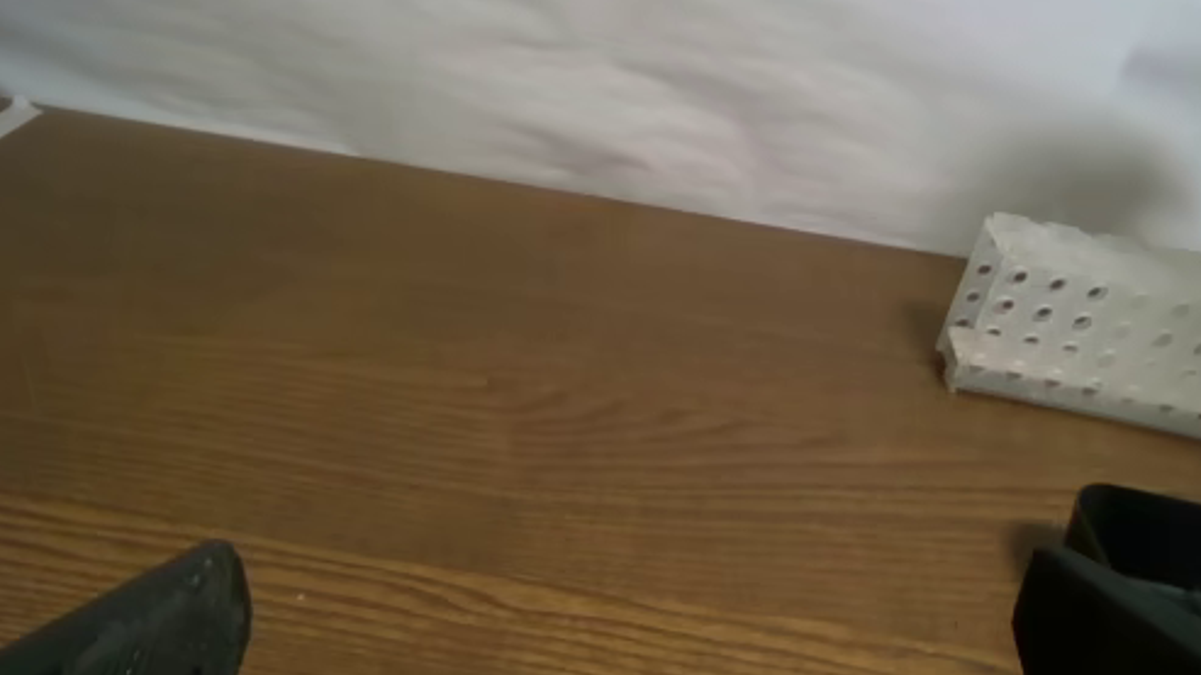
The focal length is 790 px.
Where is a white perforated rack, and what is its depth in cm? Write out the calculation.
Location: (1160, 337)
Edge pixels: (1123, 419), (1159, 250)
Size in pixels = √((1159 - 1123)² + (419 - 250)²) = 173 px
Actual size ≈ 10.1 cm
Depth = focal length × actual size / size in pixels = 790 × 10.1 / 173 = 46.1 cm
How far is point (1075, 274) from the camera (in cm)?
43.5
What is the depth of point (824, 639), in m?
0.303
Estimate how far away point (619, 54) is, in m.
0.570
